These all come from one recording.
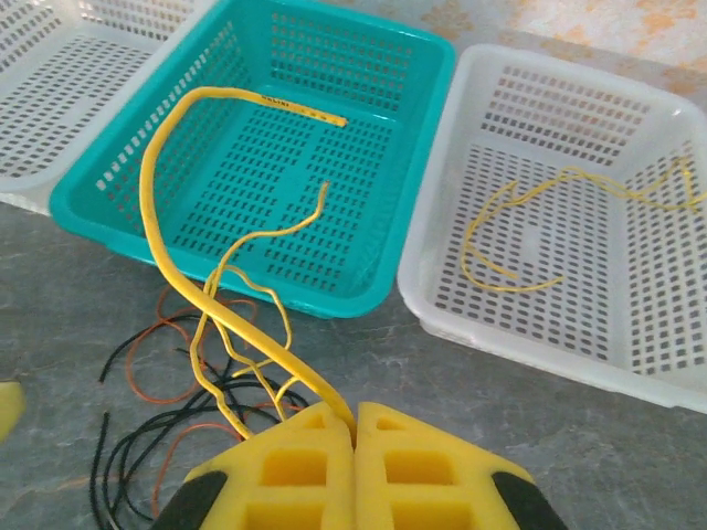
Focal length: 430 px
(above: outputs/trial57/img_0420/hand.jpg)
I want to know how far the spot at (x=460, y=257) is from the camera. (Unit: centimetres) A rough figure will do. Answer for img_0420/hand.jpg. About 44 centimeters from the camera.
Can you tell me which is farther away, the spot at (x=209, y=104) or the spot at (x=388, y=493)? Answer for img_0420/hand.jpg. The spot at (x=209, y=104), it's more distant.
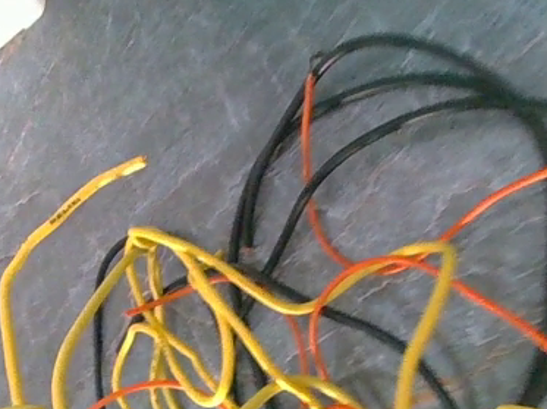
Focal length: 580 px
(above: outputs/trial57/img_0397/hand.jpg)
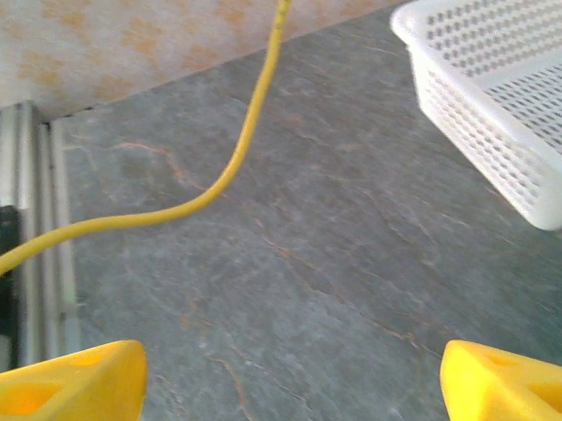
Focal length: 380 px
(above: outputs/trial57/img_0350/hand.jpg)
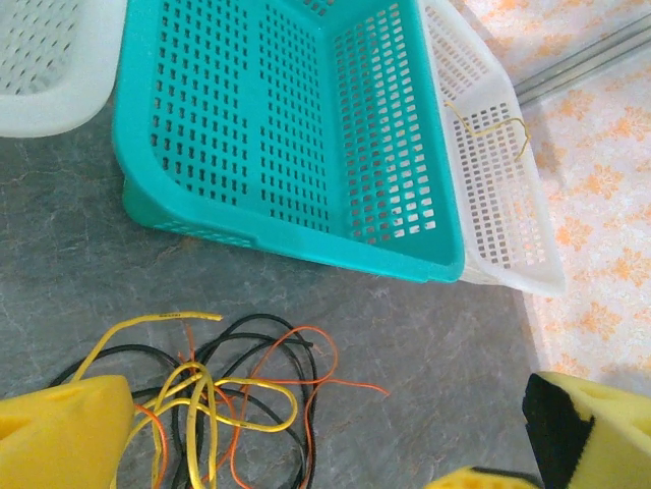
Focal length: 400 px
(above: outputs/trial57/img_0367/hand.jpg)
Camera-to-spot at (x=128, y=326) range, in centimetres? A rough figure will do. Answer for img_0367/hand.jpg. Approximately 23 centimeters.
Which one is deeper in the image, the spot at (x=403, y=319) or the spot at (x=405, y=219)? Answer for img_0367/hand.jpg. The spot at (x=403, y=319), it's more distant.
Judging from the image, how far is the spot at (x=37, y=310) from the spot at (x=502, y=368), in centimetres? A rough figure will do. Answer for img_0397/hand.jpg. 22 centimeters or so.
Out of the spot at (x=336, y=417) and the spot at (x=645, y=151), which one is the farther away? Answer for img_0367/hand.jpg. That would be the spot at (x=645, y=151).
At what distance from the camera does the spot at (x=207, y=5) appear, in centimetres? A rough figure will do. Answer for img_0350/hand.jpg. Its depth is about 56 centimeters.
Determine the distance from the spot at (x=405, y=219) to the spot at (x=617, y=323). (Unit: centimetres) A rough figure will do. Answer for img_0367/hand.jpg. roughly 48 centimeters
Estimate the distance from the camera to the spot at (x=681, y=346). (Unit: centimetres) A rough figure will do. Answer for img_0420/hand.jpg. It's roughly 35 centimeters from the lens.
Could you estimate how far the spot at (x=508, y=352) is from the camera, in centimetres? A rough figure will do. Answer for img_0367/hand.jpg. The spot at (x=508, y=352) sits about 57 centimeters away.
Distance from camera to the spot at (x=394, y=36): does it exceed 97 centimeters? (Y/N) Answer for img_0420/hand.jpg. N
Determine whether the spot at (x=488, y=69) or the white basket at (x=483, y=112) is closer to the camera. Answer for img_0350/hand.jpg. The white basket at (x=483, y=112) is the nearer one.
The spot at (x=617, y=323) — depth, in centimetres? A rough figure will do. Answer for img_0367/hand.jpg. It's about 60 centimeters away.
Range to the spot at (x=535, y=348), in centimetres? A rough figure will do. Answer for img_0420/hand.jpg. Roughly 29 centimeters from the viewpoint.
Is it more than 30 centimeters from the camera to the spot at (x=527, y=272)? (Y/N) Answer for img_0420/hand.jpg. Y
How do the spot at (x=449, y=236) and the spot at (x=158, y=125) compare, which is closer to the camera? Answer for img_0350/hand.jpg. It looks like the spot at (x=449, y=236) is nearer.
